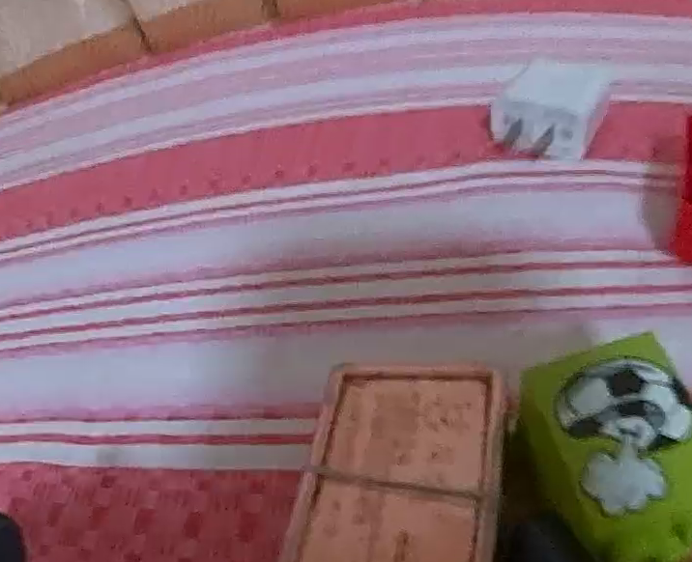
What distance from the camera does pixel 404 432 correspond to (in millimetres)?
121

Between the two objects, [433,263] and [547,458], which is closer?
[547,458]

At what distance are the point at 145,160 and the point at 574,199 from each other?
19.0 cm

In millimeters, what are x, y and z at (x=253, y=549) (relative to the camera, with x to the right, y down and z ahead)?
(-20, 60, 122)

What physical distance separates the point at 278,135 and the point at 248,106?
1.63 inches

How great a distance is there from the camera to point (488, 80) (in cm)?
26.5

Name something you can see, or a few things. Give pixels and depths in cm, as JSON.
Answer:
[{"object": "pink-striped cloth", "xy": [107, 308], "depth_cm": 19.2}, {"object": "flat pink box", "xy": [393, 529], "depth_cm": 10.5}]

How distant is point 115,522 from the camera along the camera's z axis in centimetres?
13.2

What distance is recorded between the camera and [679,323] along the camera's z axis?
149 millimetres

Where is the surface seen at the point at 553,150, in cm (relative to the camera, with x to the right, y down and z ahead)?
(7.7, -4.9, 20.7)

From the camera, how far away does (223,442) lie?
0.145 meters

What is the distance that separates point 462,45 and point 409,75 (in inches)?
1.81

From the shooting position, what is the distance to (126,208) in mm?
239

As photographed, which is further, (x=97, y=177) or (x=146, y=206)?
(x=97, y=177)

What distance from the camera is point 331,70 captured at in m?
0.300

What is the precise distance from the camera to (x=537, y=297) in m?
0.164

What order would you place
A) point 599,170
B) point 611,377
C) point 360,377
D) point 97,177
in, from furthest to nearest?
1. point 97,177
2. point 599,170
3. point 360,377
4. point 611,377

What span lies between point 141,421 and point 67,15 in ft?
1.071
